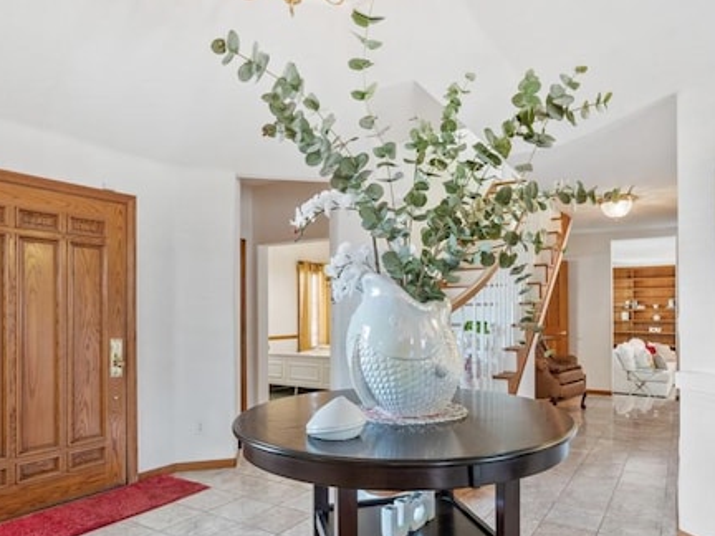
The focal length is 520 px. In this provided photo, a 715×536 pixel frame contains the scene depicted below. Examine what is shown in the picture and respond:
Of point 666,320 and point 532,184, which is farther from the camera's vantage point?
point 666,320

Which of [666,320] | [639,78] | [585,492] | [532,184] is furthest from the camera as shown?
[666,320]

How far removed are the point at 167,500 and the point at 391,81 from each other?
314 centimetres

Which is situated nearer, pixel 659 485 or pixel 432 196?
pixel 659 485

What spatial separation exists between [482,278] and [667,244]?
20.6 ft

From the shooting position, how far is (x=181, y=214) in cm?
417

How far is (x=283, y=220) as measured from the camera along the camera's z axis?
565 cm

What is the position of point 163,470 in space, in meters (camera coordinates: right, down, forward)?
(-1.44, 1.52, 3.92)

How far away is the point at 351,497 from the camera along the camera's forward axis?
1.19 meters

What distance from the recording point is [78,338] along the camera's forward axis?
357cm

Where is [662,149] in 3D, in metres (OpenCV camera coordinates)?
(2.12, -0.81, 3.50)

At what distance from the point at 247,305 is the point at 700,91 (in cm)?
426

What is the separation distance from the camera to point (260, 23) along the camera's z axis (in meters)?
3.34

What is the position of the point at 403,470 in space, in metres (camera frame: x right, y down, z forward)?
(0.10, 0.42, 1.05)

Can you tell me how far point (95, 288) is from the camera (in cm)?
367

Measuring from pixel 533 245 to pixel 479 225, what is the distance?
0.22m

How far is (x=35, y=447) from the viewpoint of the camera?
331 cm

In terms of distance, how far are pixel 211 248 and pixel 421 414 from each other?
3.10 metres

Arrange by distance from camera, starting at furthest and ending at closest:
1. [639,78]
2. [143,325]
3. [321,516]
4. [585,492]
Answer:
[143,325] → [585,492] → [639,78] → [321,516]

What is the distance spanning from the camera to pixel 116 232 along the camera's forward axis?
3.80 m

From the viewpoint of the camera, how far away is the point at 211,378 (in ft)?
13.5

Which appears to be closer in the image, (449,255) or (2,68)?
(449,255)

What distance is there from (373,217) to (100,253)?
2936mm
